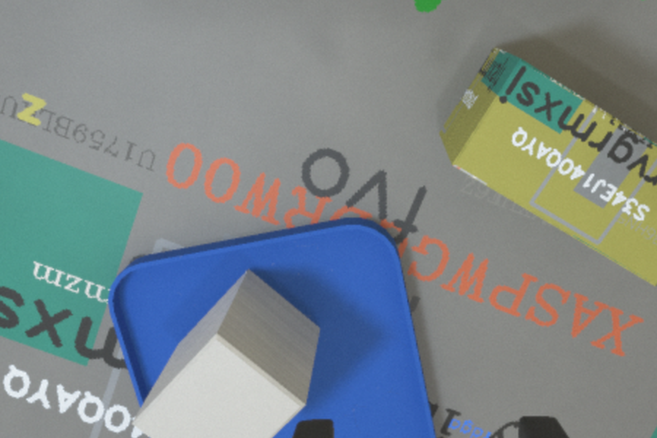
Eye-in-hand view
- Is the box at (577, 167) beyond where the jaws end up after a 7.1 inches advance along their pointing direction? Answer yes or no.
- no
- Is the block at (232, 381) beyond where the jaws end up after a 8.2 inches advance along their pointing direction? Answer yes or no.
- no
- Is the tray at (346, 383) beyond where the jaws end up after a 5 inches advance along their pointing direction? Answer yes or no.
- yes
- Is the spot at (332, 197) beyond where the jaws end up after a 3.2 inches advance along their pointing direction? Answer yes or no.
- yes
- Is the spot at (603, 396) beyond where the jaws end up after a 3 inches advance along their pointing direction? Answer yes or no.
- yes
